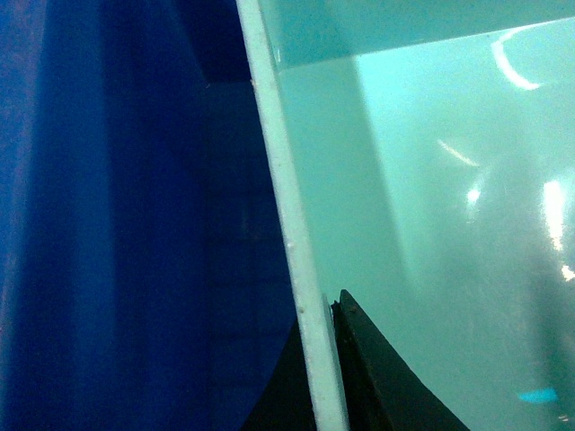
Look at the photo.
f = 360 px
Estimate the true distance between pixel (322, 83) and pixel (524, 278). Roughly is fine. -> Just about 12 cm.
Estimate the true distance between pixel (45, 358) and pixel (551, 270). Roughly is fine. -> Just about 19 cm.
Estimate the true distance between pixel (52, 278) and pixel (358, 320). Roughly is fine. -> Just about 9 cm.
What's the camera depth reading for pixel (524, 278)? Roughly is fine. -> Roughly 15 cm.
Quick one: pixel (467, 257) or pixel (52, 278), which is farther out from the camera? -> It would be pixel (467, 257).
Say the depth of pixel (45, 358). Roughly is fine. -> Somewhere near 10 cm.
